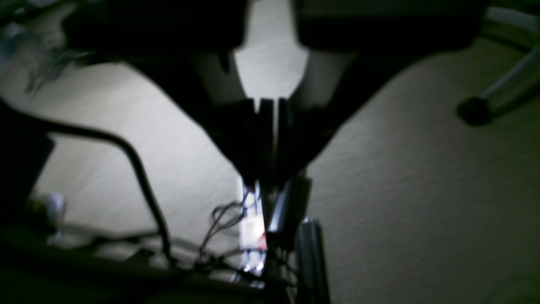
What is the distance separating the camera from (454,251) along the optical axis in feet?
1.564

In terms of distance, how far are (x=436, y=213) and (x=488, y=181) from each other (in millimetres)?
151

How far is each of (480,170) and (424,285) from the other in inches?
12.26

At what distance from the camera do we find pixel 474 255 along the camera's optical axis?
0.463 m

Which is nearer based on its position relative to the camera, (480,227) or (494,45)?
(480,227)

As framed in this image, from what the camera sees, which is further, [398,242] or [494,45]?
[494,45]

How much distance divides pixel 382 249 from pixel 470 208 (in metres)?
0.221

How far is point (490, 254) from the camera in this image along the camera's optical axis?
1.501 feet

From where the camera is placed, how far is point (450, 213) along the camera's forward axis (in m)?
0.513

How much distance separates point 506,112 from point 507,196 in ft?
0.795

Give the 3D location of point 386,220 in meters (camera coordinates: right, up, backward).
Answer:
(0.277, -0.166, -0.530)

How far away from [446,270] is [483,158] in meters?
0.296

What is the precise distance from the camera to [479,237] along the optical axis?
47.8cm

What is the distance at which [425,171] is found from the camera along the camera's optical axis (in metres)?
0.570

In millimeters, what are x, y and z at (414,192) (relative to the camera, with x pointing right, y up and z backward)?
(354, -103, -550)

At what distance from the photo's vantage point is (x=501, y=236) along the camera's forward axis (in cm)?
46.9

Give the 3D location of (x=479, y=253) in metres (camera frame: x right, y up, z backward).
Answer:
(0.437, -0.212, -0.464)

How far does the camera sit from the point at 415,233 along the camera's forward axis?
50.7 centimetres

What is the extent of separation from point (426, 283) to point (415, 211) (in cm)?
14.7

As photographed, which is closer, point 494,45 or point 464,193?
point 464,193

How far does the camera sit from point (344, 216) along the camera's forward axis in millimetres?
550
